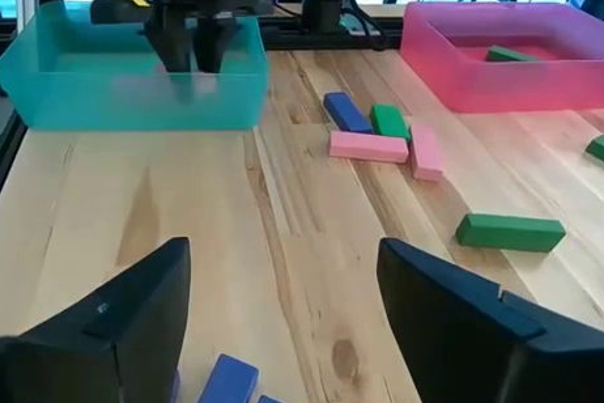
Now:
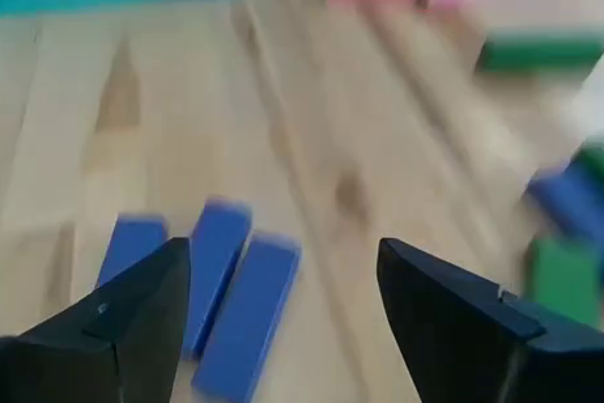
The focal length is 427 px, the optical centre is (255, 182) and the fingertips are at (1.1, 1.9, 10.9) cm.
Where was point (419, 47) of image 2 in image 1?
[406, 209]
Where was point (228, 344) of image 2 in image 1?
out of view
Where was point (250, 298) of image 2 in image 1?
out of view
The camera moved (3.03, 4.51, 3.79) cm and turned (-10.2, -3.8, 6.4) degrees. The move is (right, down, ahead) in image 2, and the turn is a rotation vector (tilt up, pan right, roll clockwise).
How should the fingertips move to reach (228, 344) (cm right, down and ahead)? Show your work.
In image 1: out of view, so can't triangulate
Depth ~ 17.9 cm
Right of the camera = (x - centre x) * depth / focal length = (228 - 255) * 17.9 / 427 = -1.1 cm
Down from the camera = (y - centre y) * depth / focal length = (344 - 182) * 17.9 / 427 = 6.8 cm
Offset = (right, down, depth) - fingertips = (-1.1, 6.8, 17.9) - (1.1, 1.9, 10.9) = (-2.2, 4.9, 7.0) cm
Between the fingers? no
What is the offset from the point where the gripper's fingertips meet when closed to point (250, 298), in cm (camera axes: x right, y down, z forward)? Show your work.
In image 1: out of view, so can't triangulate
Depth ~ 19.0 cm
Right of the camera = (x - centre x) * depth / focal length = (250 - 255) * 19.0 / 427 = -0.2 cm
Down from the camera = (y - centre y) * depth / focal length = (298 - 182) * 19.0 / 427 = 5.2 cm
Offset = (right, down, depth) - fingertips = (-0.2, 5.2, 19.0) - (1.1, 1.9, 10.9) = (-1.3, 3.3, 8.1) cm
Between the fingers? no
